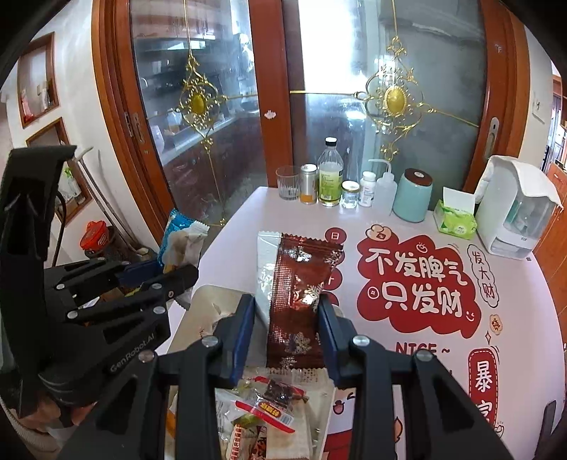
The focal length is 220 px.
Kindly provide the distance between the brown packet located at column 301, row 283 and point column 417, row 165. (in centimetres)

64.9 centimetres.

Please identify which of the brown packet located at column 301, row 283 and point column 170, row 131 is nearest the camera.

The brown packet located at column 301, row 283.

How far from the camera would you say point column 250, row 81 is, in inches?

20.8 inches.

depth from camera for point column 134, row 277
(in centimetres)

13.9 centimetres.

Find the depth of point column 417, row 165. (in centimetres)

55.0 centimetres.

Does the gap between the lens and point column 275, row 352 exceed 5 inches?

No.

